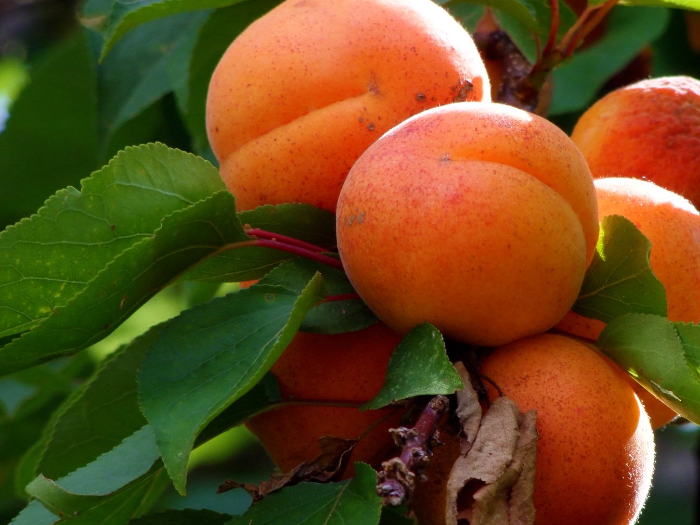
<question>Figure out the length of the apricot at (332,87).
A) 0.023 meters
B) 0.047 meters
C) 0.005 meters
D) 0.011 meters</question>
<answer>B) 0.047 meters</answer>
